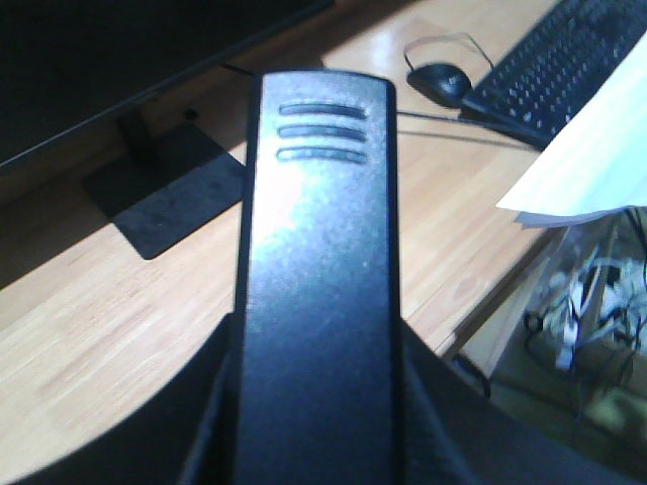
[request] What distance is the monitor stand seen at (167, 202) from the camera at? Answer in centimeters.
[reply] The depth is 63.1 centimeters.
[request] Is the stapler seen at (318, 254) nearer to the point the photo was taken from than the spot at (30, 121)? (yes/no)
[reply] Yes.
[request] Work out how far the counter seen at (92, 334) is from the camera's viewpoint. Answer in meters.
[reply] I'd estimate 0.527 meters.
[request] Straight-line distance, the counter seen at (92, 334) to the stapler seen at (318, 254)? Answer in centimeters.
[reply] About 50.1 centimeters, straight-line.
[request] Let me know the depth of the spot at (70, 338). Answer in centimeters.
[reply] The camera is 52.7 centimeters from the spot at (70, 338).
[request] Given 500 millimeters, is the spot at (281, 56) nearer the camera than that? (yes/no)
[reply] No.
